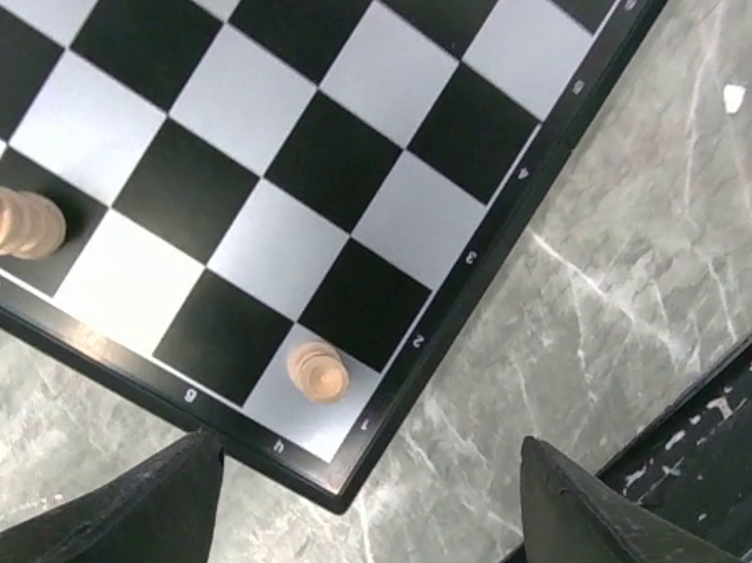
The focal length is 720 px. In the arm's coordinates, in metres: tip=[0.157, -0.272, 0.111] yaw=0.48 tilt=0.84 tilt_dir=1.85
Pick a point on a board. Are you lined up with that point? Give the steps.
Board: at (289, 127)
Spot straight below the gripper: (324, 404)
Error right in the image ~ -0.011 m
Error up in the image ~ 0.085 m
Image right, in the arm's axes = (cos(yaw), sin(yaw)) = (cos(0.48), sin(0.48)) = (0.887, 0.462)
Image up, in the arm's axes = (-sin(yaw), cos(yaw)) = (-0.462, 0.887)
Move = error right * image right + error up * image up = -0.011 * (0.887, 0.462) + 0.085 * (-0.462, 0.887) = (-0.049, 0.070) m
Goal = tip + move = (0.157, -0.272) + (-0.049, 0.070) = (0.108, -0.202) m
Distance to move = sqrt((-0.049)**2 + 0.070**2) = 0.085 m
Lined up (within 0.02 m)? 0.085 >= 0.02, so no
